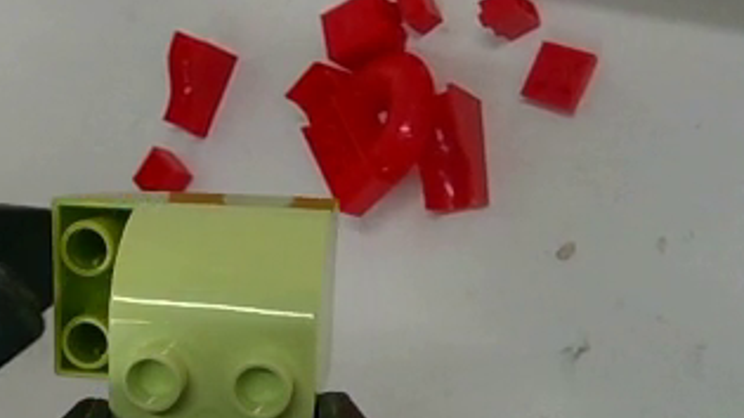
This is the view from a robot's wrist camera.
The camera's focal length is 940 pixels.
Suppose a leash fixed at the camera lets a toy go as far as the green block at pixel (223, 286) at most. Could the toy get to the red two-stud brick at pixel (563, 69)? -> No
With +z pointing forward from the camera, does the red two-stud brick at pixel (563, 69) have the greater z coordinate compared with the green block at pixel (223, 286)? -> Yes
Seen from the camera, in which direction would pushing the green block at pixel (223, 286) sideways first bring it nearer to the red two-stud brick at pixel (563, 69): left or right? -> Right
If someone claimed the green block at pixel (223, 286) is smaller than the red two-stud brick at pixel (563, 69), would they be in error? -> Yes
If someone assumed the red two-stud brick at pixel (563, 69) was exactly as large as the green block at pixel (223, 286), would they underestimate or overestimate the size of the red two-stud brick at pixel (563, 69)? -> Overestimate
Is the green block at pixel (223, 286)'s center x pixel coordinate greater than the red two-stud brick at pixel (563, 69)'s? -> No
